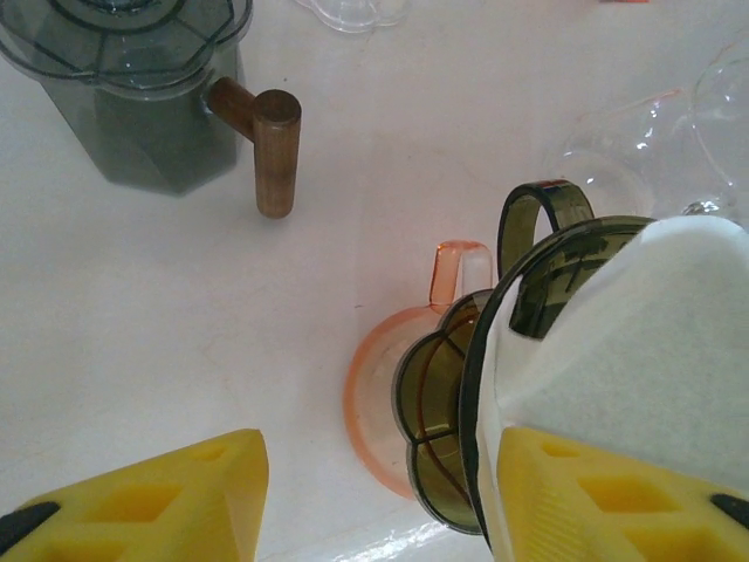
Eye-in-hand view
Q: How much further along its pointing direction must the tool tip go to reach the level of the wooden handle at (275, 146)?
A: around 12.6 cm
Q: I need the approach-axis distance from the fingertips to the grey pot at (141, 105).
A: around 11.9 cm
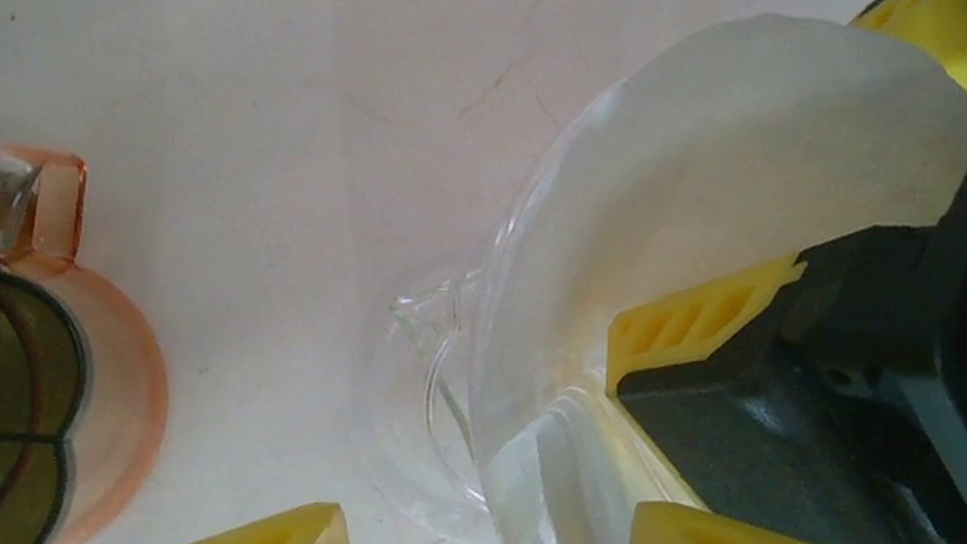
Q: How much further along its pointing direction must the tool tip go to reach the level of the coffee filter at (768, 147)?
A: around 6.1 cm
